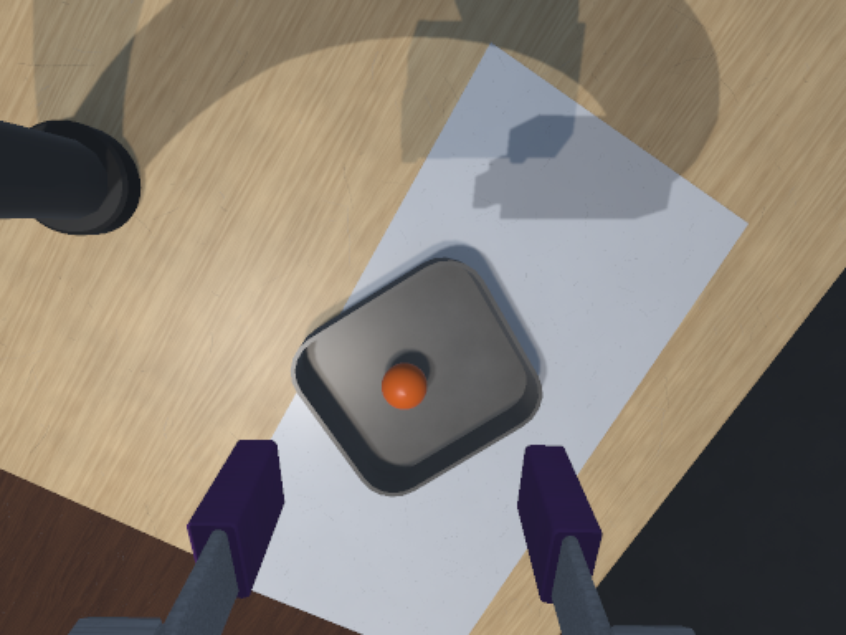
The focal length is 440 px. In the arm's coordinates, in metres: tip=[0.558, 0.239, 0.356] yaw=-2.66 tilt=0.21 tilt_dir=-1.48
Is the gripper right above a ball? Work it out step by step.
Ball: at (403, 386)
Going straight down, the gripper lands at: (390, 300)
Offset right in the picture: about 0.012 m
Offset up in the picture: about -0.070 m
Picture right, in the arm's axes = (cos(yaw), sin(yaw)) = (cos(-2.66), sin(-2.66)) = (-0.886, -0.463)
Picture up, in the arm's axes = (-sin(yaw), cos(yaw)) = (0.463, -0.886)
Move = offset right * picture right + offset up * picture up = 0.012 * (-0.886, -0.463) + (-0.070) * (0.463, -0.886) = (-0.043, 0.056) m
Goal = tip + move = (0.558, 0.239) + (-0.043, 0.056) = (0.515, 0.295) m
Length of the move = sqrt((-0.043)^2 + 0.056^2) = 0.071 m
Lined up (within 0.02 m)? 0.071 >= 0.02, so no
